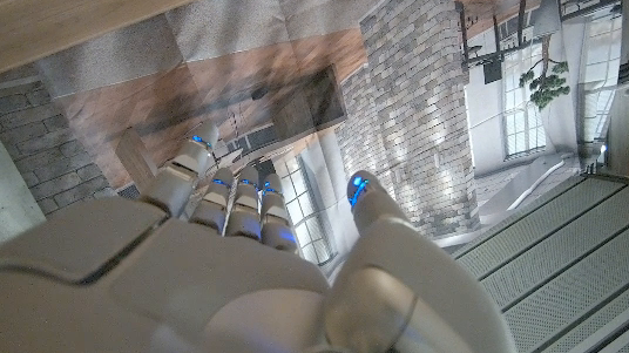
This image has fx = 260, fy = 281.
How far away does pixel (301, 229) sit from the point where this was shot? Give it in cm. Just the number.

65.2

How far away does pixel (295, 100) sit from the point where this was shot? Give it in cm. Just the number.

57.5

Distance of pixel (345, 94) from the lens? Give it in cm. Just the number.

61.0

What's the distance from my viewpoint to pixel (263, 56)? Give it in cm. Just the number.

53.3

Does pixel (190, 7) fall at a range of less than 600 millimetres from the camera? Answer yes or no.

Yes.

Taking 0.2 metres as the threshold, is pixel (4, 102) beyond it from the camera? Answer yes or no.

Yes.

